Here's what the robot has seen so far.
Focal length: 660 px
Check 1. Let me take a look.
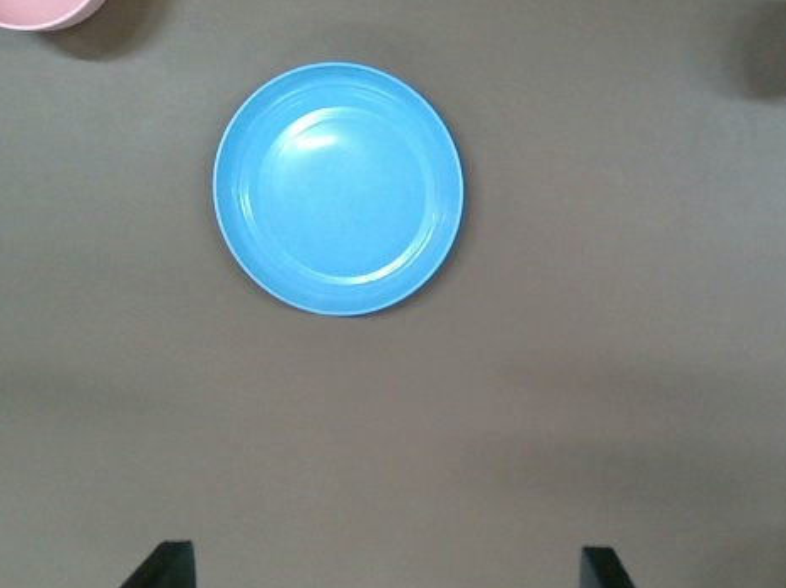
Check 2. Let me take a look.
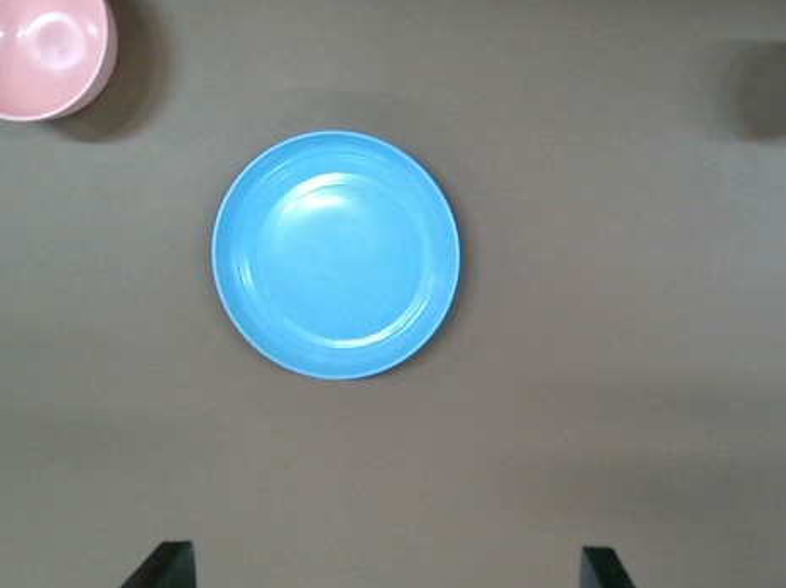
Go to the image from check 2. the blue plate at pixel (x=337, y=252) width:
20.2 cm
